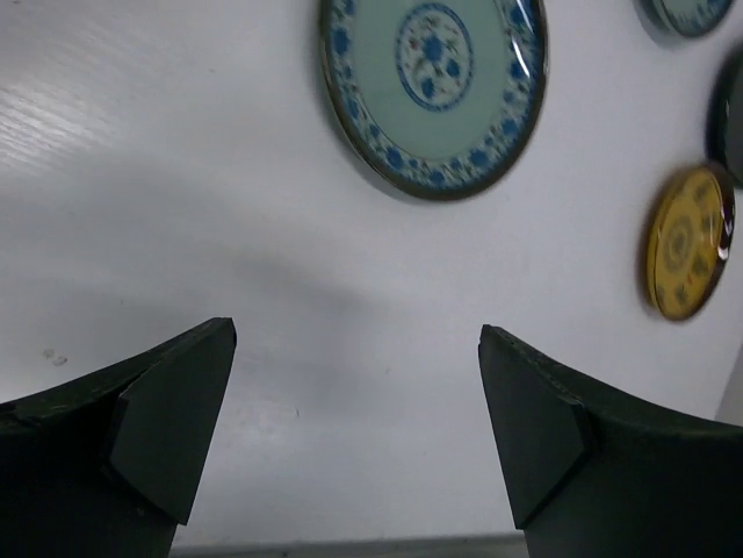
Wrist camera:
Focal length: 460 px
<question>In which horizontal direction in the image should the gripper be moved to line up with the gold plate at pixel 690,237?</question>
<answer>right</answer>
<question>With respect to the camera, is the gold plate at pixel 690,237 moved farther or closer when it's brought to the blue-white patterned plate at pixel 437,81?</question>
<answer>closer</answer>
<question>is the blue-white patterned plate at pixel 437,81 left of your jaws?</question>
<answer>no</answer>
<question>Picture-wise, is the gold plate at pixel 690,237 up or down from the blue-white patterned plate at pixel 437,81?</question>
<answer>down</answer>
